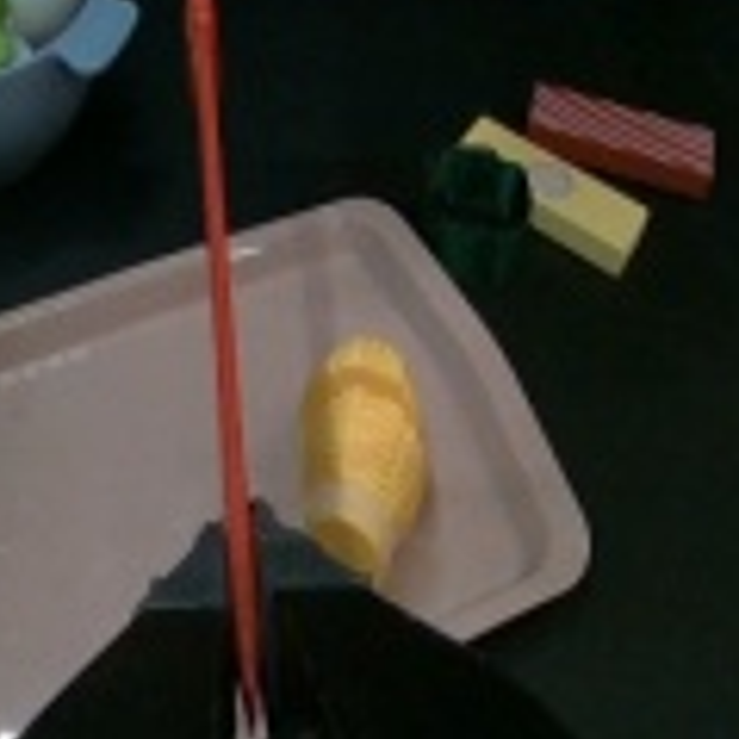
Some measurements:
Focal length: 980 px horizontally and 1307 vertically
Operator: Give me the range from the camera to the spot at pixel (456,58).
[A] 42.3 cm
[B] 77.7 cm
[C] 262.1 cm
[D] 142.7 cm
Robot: [A] 42.3 cm
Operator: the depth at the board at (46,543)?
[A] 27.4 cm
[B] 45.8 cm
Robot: [A] 27.4 cm
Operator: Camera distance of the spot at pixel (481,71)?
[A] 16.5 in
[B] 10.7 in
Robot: [A] 16.5 in
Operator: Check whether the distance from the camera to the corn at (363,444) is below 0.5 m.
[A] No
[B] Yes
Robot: [B] Yes
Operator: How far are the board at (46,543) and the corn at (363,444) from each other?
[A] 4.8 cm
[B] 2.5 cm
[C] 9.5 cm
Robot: [C] 9.5 cm
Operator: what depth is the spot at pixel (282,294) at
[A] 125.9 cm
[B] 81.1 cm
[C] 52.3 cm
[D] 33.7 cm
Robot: [D] 33.7 cm
